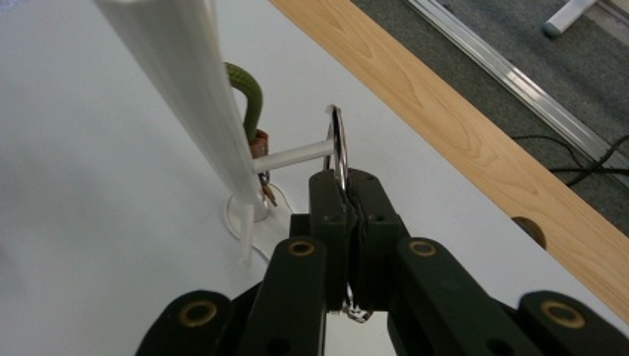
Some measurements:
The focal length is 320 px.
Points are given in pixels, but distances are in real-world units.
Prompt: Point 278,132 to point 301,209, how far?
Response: My estimate is 8.2 centimetres.

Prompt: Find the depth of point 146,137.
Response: Its depth is about 31.4 centimetres.

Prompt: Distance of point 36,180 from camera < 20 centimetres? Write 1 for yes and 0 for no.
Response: 0

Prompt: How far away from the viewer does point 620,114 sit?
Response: I'd estimate 108.6 centimetres.

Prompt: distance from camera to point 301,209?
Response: The camera is 30.3 centimetres from point 301,209.

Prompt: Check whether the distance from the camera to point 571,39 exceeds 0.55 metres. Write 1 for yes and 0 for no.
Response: 1

